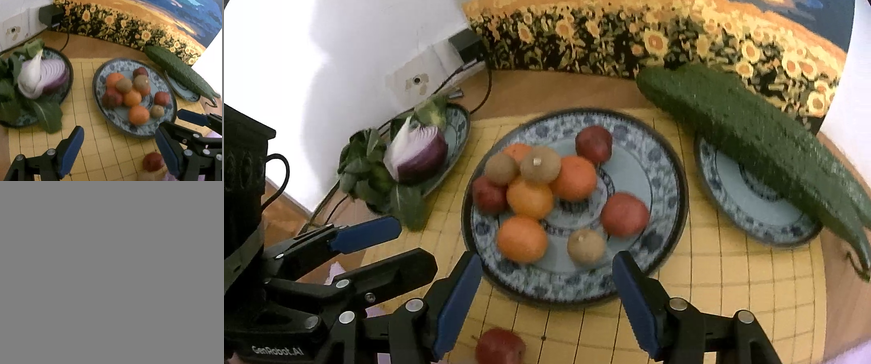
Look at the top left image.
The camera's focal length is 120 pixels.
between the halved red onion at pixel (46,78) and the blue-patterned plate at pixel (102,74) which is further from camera The blue-patterned plate.
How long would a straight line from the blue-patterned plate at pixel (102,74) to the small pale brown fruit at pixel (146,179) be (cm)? Around 18.7cm.
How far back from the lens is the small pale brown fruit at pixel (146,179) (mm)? Around 123mm.
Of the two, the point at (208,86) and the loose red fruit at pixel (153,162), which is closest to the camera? The loose red fruit at pixel (153,162).
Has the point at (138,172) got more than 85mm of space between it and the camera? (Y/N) Y.
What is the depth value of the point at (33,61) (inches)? Around 5.3in.
